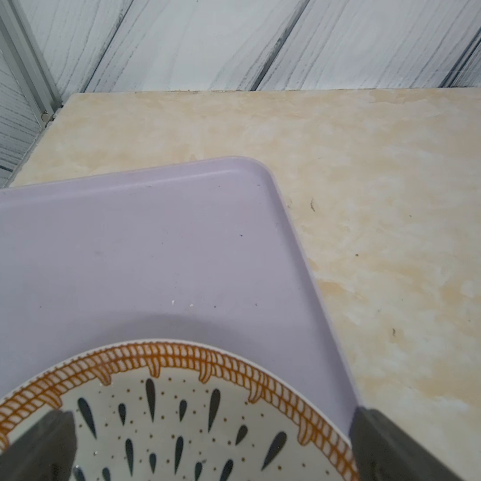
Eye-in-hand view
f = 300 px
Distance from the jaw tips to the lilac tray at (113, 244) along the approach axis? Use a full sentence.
Measured along the approach axis, the fingertips are short of the lilac tray at (113, 244) by 13.8 cm.
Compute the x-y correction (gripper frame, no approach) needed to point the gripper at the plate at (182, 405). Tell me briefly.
Move 0.9 cm to the left and 4.5 cm down.
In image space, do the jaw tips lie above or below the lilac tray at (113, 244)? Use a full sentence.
The jaw tips appear below the lilac tray at (113, 244) in the picture.
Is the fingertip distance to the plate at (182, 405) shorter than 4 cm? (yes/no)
no
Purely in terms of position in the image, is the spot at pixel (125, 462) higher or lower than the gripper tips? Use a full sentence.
In the image, the spot at pixel (125, 462) appears lower than the gripper tips.
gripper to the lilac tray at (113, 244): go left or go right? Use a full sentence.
Aligning the TCP with the lilac tray at (113, 244) requires a shift to the left.
